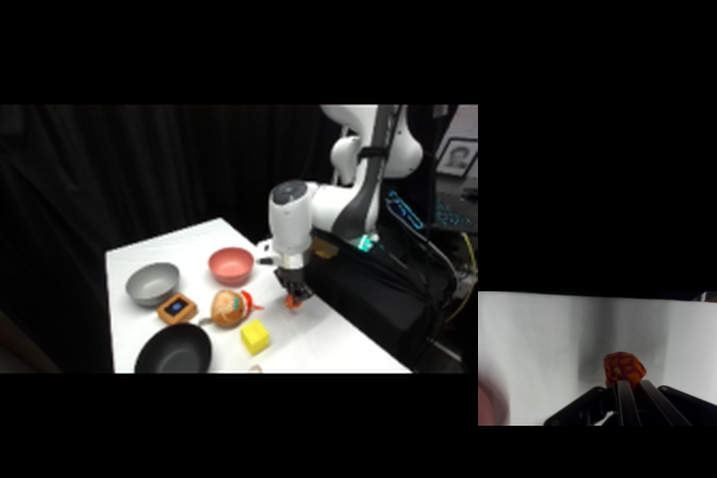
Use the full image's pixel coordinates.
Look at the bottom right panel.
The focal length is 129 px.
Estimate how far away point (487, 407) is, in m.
0.182
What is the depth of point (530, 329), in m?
0.192
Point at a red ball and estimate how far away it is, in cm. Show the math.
Pixel: (623, 368)
Opposite edges: (605, 370), (646, 370)
Apparent size = 646 − 605 = 41 px
Actual size ≈ 4.3 cm
Depth = focal length × actual size ÷ apparent size = 129 × 4.3 ÷ 41 = 13.5 cm
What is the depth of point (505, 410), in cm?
20.7
